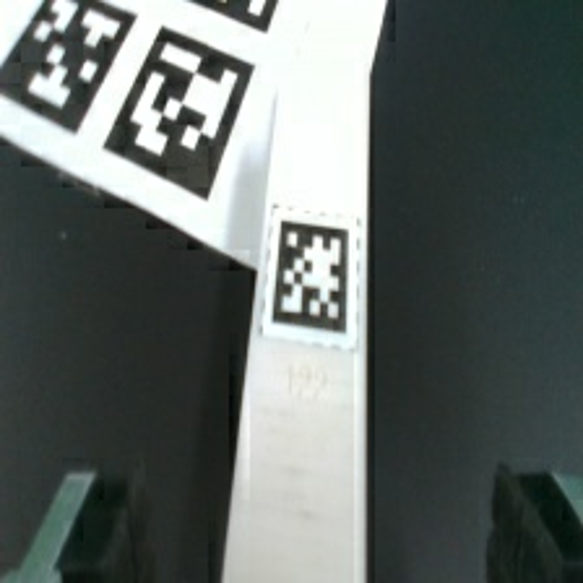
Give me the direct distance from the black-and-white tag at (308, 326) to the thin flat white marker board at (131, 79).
12.2 centimetres

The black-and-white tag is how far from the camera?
10.8 centimetres

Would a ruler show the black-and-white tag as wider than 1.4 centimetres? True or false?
true

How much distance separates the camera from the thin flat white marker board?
18.4 centimetres

